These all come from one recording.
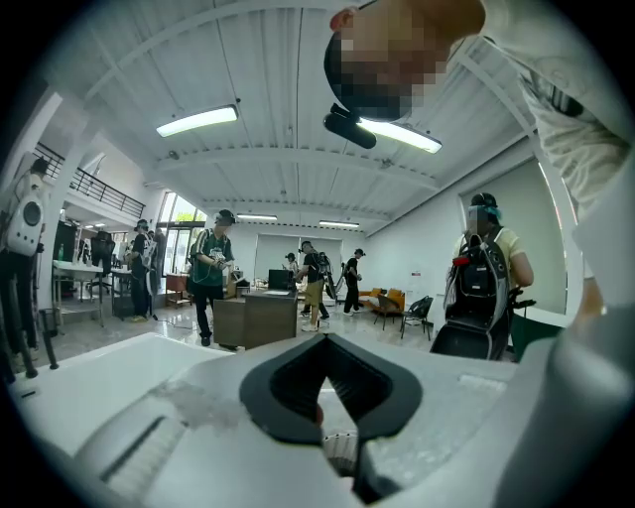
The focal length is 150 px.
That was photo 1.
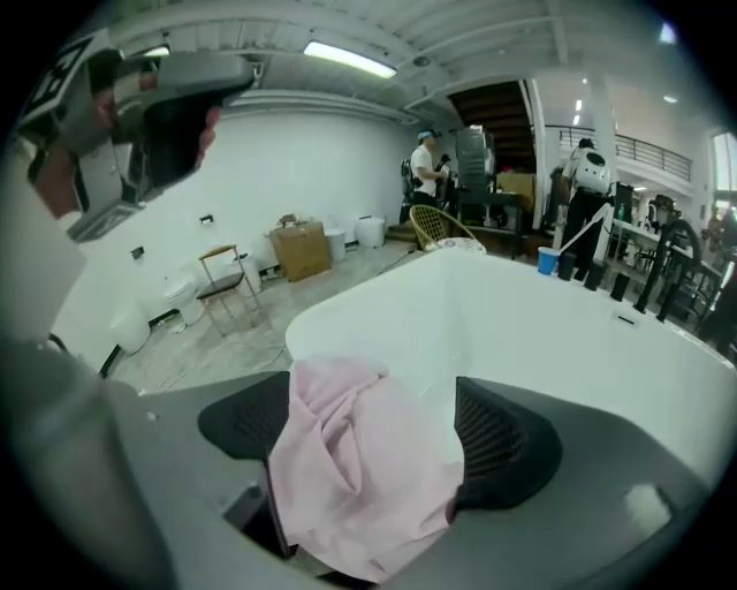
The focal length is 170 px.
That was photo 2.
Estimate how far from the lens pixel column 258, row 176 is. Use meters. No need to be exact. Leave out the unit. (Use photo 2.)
2.0
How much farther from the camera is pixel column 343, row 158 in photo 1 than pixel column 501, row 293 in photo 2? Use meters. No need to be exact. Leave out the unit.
1.5
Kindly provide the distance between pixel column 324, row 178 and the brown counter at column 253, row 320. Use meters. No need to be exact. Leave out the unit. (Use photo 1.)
2.7
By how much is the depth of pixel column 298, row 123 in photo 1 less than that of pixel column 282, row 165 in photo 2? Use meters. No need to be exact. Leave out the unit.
0.6
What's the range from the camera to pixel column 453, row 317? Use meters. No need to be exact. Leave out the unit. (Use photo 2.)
0.7
